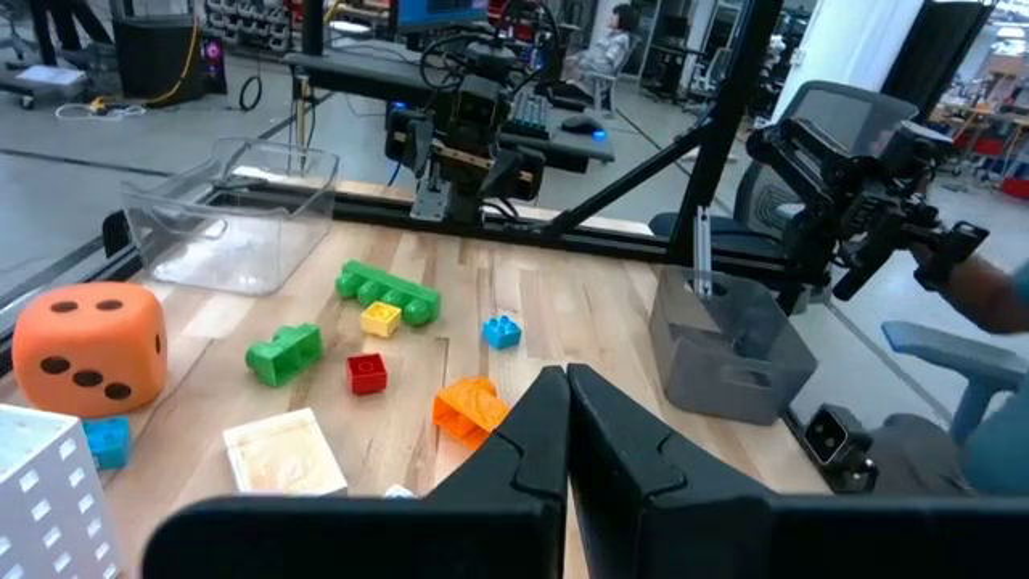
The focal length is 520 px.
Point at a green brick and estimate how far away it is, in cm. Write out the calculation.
Position in the image: (365, 283)
Edge pixels: (341, 275), (438, 314)
Apparent size = √((438 − 341)² + (314 − 275)²) = 105 px
Physical size ≈ 12.6 cm
Depth = focal length × physical size / apparent size = 520 × 12.6 / 105 = 62.4 cm
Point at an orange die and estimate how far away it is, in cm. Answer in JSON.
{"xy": [90, 346], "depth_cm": 37.6}
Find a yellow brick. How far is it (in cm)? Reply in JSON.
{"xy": [380, 319], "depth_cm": 54.8}
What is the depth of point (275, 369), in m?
0.461
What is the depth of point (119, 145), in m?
3.000
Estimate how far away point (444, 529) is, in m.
0.036
